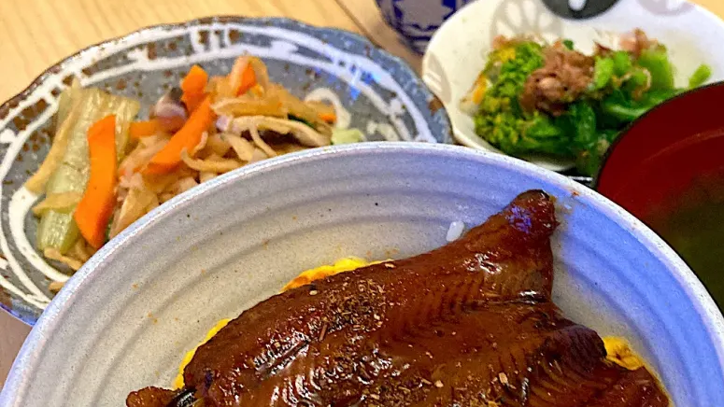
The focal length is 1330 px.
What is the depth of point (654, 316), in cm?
31.0
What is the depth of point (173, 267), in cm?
32.4
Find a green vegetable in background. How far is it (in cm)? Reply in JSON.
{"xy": [583, 114], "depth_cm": 43.3}
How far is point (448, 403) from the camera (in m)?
0.293
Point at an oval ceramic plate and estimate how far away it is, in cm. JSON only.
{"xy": [583, 30], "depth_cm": 47.8}
